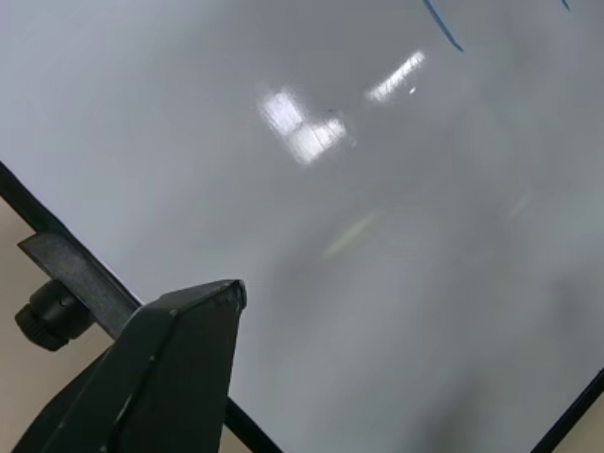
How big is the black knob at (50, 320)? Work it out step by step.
Physical size ≈ 1.4 cm
Edge pixels: (31, 340), (74, 296)
Size in pixels = √((74 - 31)² + (340 - 296)²) = 62 px
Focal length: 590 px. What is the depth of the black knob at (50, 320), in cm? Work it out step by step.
Distance from the camera = focal length × physical size / size in pixels = 590 × 1.4 / 62 = 13.3 cm
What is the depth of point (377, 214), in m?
0.16
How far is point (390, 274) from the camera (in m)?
0.16
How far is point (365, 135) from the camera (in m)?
0.16
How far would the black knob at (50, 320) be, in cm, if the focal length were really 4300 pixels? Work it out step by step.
Distance from the camera = focal length × physical size / size in pixels = 4300 × 1.4 / 62 = 97.1 cm
